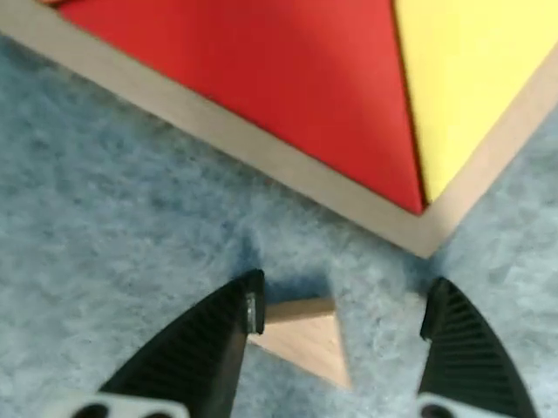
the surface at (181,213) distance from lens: 112 mm
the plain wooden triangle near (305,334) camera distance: 121 mm
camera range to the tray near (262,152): 96 mm
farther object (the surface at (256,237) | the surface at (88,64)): The surface at (256,237)
